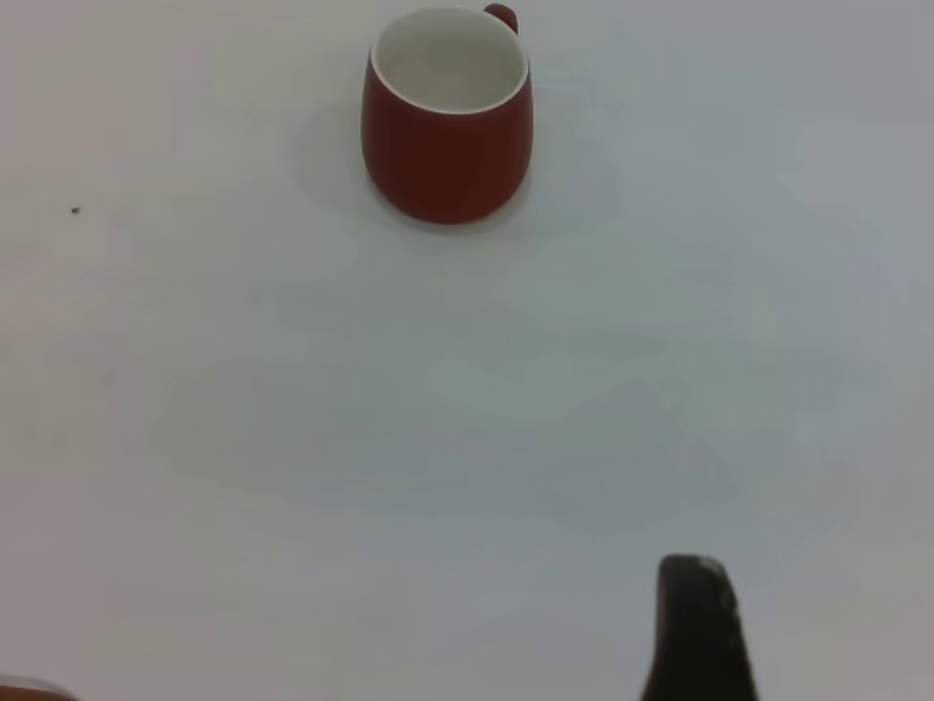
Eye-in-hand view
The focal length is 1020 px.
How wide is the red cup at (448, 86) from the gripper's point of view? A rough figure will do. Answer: about 8 centimetres
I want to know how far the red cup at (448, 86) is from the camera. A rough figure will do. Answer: about 53 centimetres
